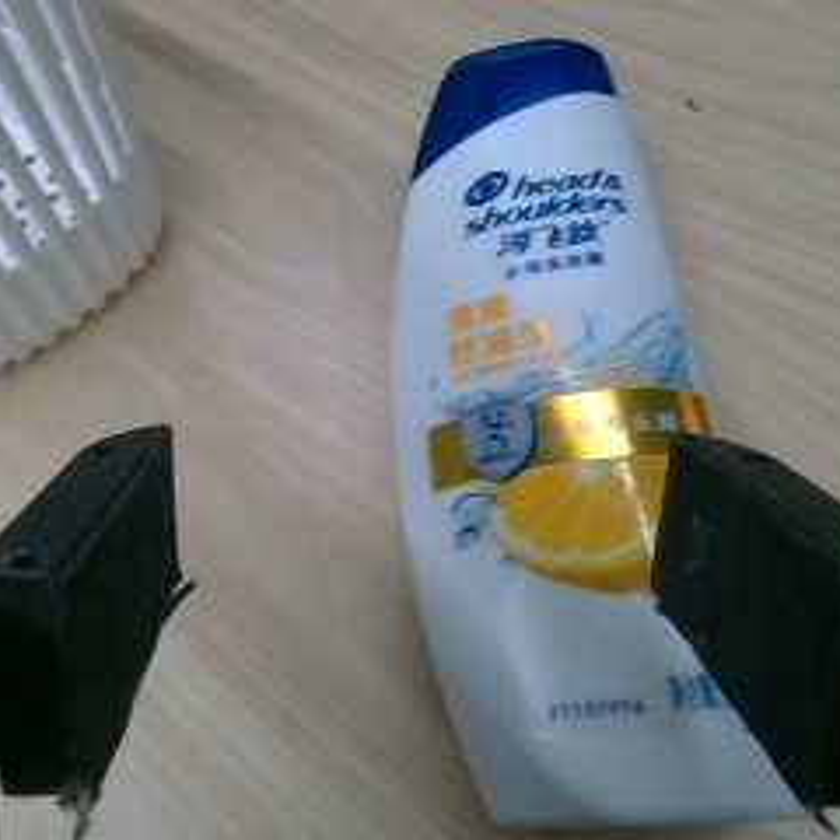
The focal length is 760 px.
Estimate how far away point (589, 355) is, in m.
0.138
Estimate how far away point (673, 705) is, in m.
0.117
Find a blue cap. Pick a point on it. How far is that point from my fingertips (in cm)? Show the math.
Where the fingertips would meet: at (402, 464), depth ≈ 11.2 cm
Blue cap: at (505, 78), depth ≈ 17.5 cm
Ahead = object depth - fingertip depth = 17.5 - 11.2 = 6.3 cm
Right of the fingertips ≈ 2.9 cm
Down from the fingertips ≈ -8.5 cm
Straight-line distance = sqrt(ahead^2 + right^2 + down^2) = sqrt(6.3^2 + 2.9^2 + (-8.5)^2) = 11.0 cm
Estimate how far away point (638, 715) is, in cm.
11.7
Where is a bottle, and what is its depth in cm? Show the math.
Position in the image: (547, 376)
Opposite edges: (399, 488), (706, 417)
Size in pixels = sqrt((706 - 399)^2 + (488 - 417)^2) = 315 px
Actual size ≈ 5.6 cm
Depth = focal length * actual size / size in pixels = 760 * 5.6 / 315 = 13.5 cm
